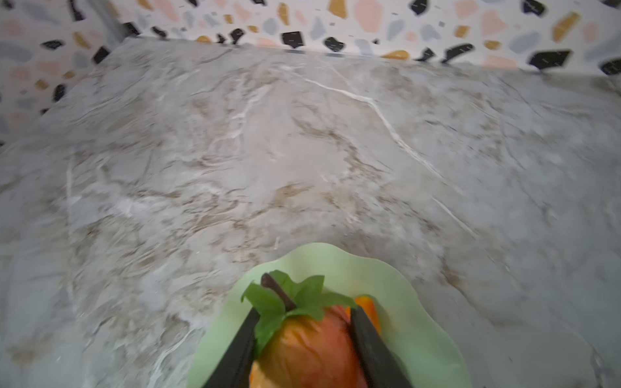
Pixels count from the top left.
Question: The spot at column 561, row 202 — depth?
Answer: 284 mm

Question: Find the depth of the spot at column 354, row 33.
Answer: 463 mm

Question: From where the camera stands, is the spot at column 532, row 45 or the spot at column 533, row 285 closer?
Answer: the spot at column 533, row 285

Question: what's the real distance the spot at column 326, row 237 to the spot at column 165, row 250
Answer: 226 mm

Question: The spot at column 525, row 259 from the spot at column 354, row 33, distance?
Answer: 468 mm

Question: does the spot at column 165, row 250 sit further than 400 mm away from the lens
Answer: no

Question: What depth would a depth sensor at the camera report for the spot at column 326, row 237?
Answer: 294 mm

